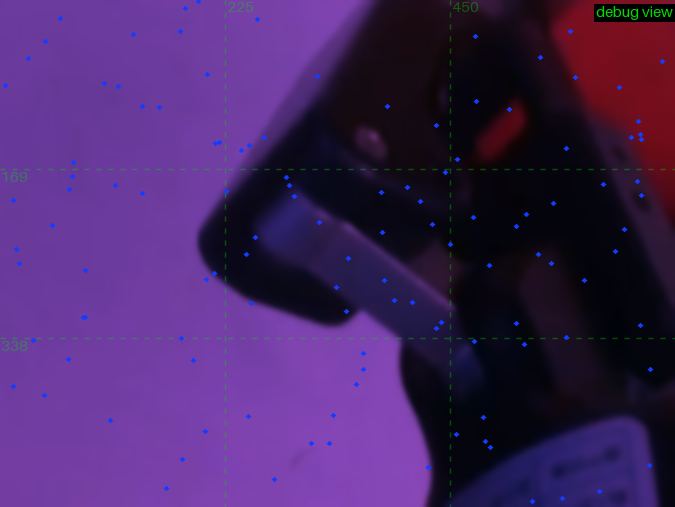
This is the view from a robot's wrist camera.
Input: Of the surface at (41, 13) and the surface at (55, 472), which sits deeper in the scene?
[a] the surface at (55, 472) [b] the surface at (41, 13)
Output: [a]
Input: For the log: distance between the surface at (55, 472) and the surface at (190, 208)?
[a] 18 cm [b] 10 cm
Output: [a]
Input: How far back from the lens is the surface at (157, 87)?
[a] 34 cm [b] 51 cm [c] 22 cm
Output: [b]
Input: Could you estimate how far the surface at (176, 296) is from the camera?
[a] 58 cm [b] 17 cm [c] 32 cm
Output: [a]
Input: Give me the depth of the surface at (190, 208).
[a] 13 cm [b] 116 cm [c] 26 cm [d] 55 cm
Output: [d]
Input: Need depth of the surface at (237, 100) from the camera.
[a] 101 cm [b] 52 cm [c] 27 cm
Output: [b]
